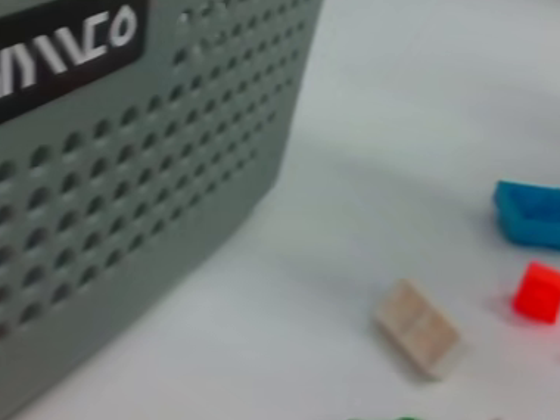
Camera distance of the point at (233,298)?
Somewhere near 30cm.

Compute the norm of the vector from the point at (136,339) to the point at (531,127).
Straight line: 28cm.

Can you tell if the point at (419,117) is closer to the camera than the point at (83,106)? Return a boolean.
False

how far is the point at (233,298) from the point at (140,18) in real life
They're about 12cm apart.

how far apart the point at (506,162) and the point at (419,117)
Estimated: 5cm.

